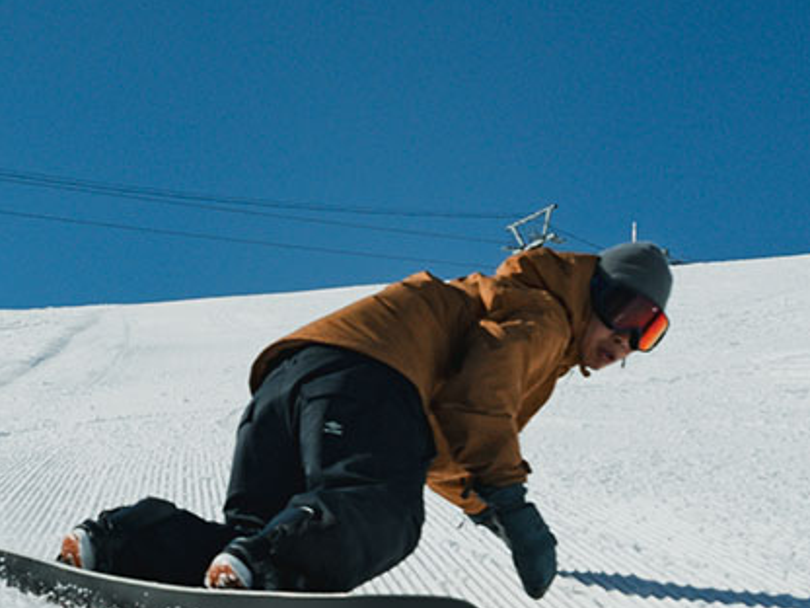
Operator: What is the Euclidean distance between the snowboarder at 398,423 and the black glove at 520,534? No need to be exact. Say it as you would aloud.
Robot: One foot.
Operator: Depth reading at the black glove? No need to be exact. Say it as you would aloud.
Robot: Nine feet.
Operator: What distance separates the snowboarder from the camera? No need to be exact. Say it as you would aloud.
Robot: Nine feet.
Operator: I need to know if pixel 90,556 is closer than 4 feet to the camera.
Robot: No.
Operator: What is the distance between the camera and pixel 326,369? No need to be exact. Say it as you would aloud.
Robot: Nine feet.
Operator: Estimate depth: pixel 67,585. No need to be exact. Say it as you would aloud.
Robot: Nine feet.
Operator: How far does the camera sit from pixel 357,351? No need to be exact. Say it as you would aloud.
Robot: Nine feet.
